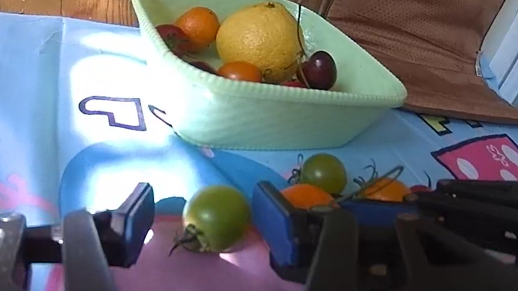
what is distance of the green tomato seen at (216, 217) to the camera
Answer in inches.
I'd estimate 6.1 in.
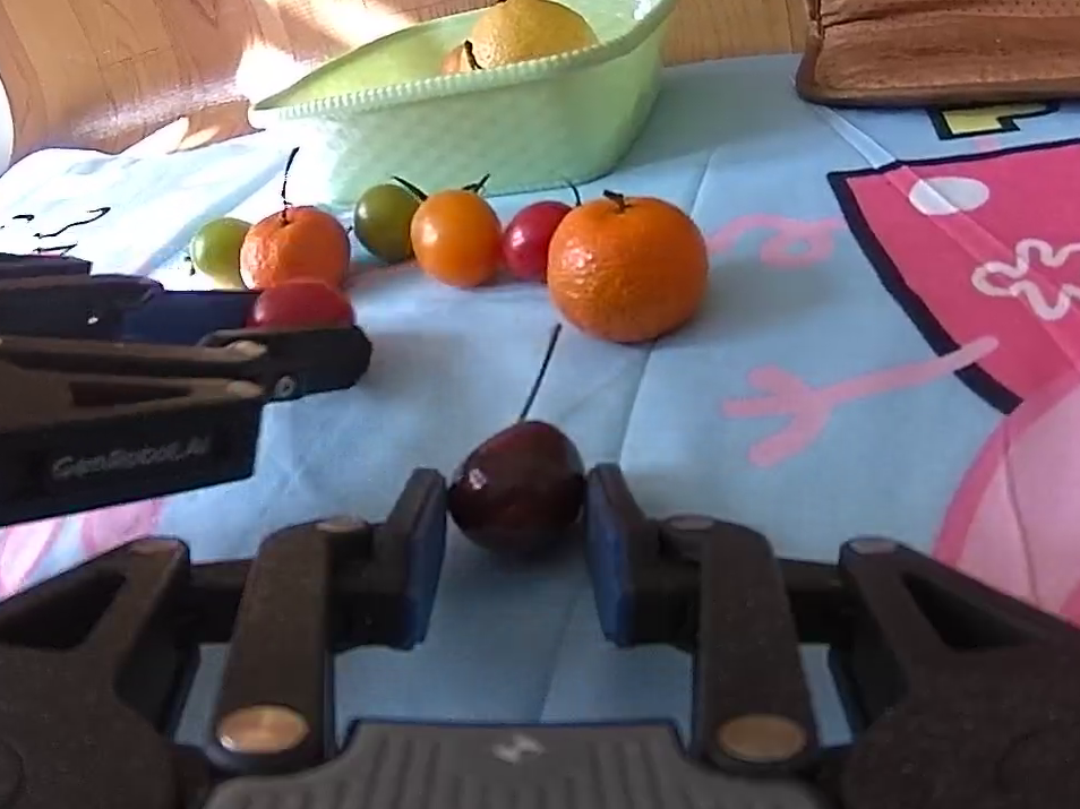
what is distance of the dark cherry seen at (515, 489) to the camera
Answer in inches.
I'd estimate 5.4 in.
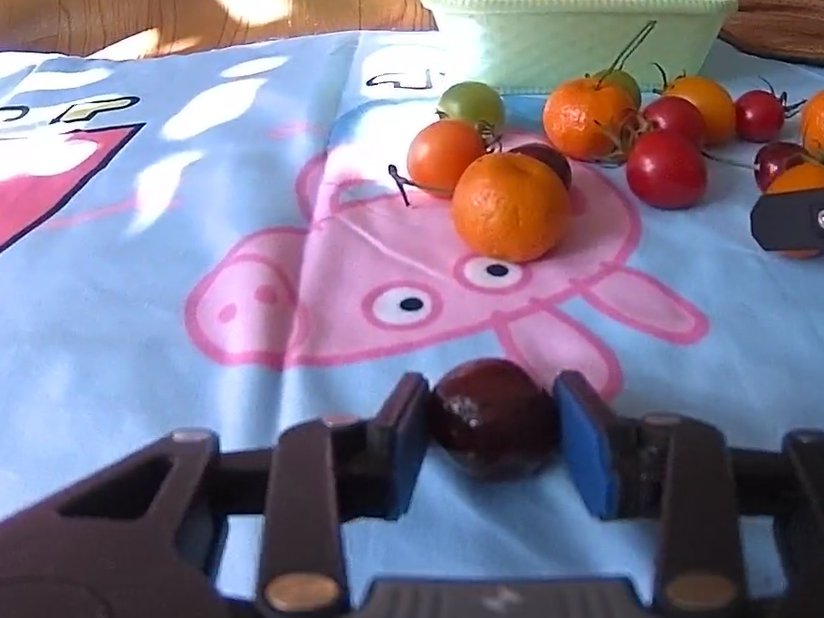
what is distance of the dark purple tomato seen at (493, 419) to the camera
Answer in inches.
I'd estimate 5.4 in.
